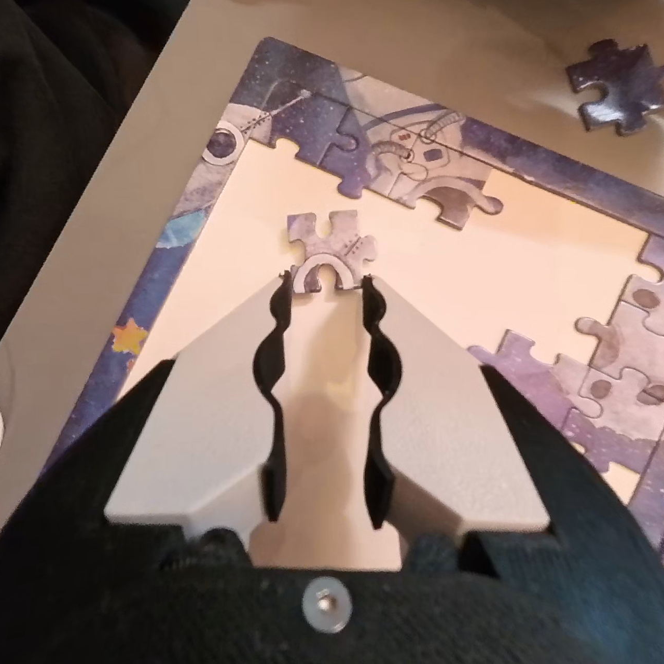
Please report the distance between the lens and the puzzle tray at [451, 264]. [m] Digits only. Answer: 0.160
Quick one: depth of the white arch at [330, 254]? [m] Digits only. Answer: 0.157
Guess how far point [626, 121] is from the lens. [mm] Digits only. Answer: 157
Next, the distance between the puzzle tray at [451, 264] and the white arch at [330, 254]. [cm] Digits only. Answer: 4.7
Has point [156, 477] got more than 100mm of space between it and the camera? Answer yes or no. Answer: no
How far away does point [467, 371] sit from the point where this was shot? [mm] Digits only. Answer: 92
